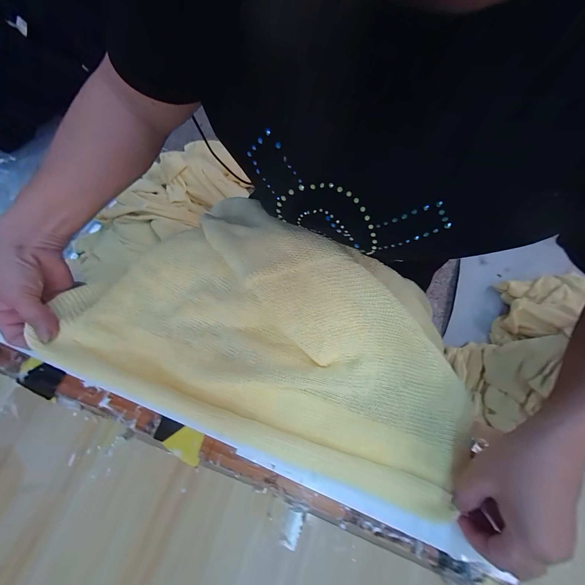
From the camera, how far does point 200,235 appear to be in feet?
1.12

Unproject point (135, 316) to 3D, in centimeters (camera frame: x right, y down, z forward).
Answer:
(-19.4, 3.0, 32.3)

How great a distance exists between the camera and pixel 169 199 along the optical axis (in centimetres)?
99.0

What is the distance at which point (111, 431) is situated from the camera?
11.88 inches

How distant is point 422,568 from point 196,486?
0.775 feet

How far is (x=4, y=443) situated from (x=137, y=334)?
0.19m

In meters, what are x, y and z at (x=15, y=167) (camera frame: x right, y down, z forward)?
(-1.549, -0.700, 1.459)

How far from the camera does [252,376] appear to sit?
278mm

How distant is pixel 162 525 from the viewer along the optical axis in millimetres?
269

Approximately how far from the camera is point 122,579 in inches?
10.04

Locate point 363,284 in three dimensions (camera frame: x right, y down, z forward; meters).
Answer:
(0.073, -0.008, 0.266)

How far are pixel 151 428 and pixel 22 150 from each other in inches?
81.97

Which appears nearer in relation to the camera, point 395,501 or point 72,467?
point 395,501

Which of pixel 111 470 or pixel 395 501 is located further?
pixel 111 470

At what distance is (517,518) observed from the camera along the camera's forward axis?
0.623ft

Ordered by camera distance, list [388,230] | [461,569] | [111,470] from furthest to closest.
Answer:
[111,470]
[461,569]
[388,230]

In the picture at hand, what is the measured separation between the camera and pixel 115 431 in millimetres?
301

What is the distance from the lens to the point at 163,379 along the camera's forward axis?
29.5 centimetres

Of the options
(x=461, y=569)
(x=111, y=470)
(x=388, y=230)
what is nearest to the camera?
(x=388, y=230)

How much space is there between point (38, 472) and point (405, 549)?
39.2cm

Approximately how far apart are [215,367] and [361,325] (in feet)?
0.57

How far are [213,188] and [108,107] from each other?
34.26 inches

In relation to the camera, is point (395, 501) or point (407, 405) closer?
point (395, 501)
